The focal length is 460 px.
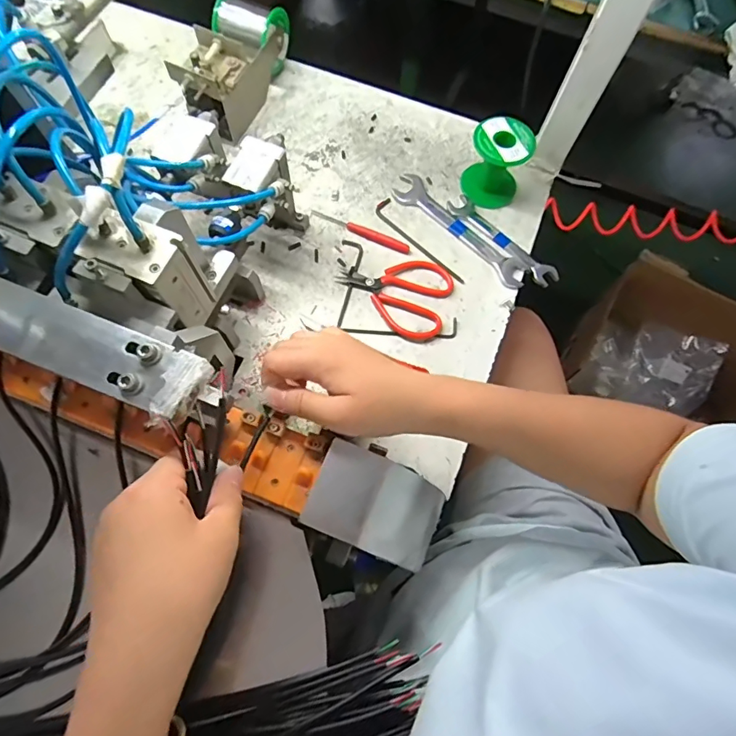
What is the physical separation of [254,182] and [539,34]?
37.9 centimetres

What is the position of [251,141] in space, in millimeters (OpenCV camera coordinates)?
(-115, -224, 457)

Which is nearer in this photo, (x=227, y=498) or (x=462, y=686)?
(x=462, y=686)

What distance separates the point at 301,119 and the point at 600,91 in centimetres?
35.5

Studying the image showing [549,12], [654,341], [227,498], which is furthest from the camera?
[654,341]

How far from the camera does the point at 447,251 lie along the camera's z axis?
54.6cm

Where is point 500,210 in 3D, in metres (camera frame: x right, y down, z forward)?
(0.164, -0.194, 0.571)

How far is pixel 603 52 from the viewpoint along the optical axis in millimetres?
455

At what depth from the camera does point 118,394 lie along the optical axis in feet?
0.862

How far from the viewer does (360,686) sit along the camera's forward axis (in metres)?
0.295

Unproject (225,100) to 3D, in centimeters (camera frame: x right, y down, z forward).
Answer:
(-16.3, -30.7, 53.1)

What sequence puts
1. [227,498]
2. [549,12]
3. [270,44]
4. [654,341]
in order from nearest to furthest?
1. [227,498]
2. [549,12]
3. [270,44]
4. [654,341]

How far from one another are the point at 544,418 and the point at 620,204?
1173 mm

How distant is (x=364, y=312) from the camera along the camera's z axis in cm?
51.5

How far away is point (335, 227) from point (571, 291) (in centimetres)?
108.4

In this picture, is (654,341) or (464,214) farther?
(654,341)

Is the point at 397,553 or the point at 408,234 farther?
the point at 408,234

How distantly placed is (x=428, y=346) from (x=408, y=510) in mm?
225

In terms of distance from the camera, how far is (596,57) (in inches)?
18.22

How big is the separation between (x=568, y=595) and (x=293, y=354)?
216mm

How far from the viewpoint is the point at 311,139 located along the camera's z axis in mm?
599

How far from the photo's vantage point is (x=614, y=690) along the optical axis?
185mm

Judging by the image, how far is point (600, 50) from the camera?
45.5 cm
